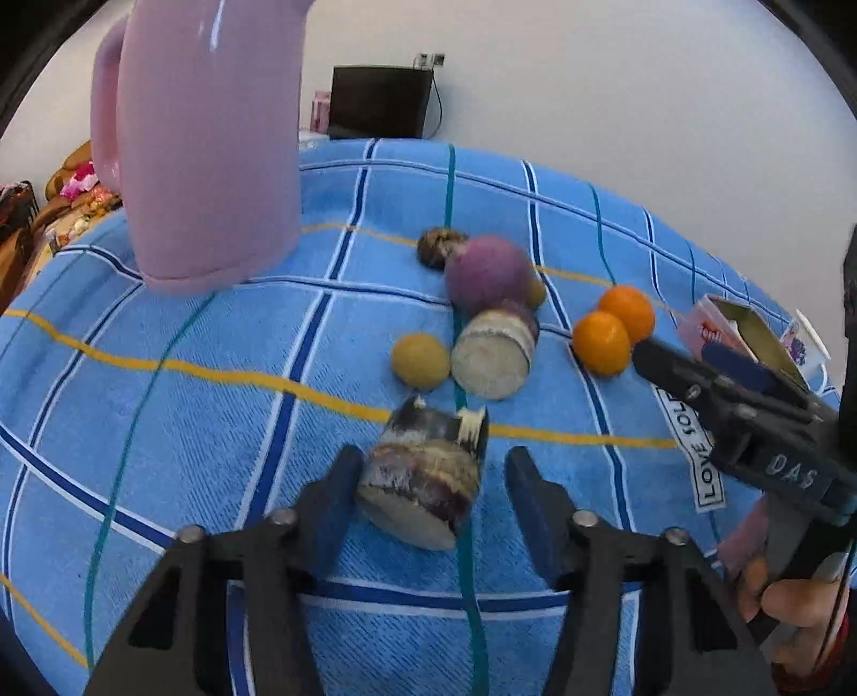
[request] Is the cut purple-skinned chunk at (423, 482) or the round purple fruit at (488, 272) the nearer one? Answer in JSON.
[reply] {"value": "cut purple-skinned chunk"}
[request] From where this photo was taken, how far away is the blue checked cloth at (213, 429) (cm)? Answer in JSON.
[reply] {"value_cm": 11.1}
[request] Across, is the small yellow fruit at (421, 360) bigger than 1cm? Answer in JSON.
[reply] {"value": true}
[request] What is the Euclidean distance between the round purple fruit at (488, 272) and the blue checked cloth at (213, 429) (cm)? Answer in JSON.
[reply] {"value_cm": 14.1}
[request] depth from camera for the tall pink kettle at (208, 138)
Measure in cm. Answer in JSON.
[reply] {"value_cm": 10.9}
